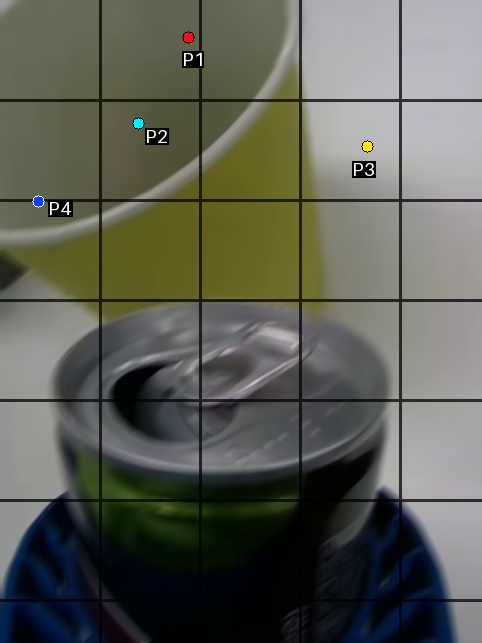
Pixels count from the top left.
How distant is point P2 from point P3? Approx. 19.9 cm
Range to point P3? Approx. 48.8 cm
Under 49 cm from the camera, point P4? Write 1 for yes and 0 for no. 1
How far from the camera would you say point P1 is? Approx. 35.5 cm
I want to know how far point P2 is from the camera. Approx. 40.6 cm
